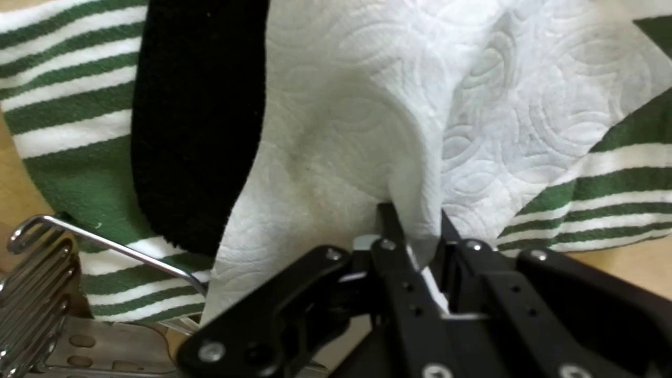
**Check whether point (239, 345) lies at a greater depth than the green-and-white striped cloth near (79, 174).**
no

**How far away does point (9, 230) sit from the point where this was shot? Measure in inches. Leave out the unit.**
9.1

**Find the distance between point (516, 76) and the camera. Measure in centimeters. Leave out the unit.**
16.3

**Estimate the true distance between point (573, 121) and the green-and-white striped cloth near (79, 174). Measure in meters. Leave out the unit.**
0.242

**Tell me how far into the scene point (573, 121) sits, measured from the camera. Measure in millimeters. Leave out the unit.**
174

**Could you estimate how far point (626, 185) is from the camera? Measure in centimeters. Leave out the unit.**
19.4

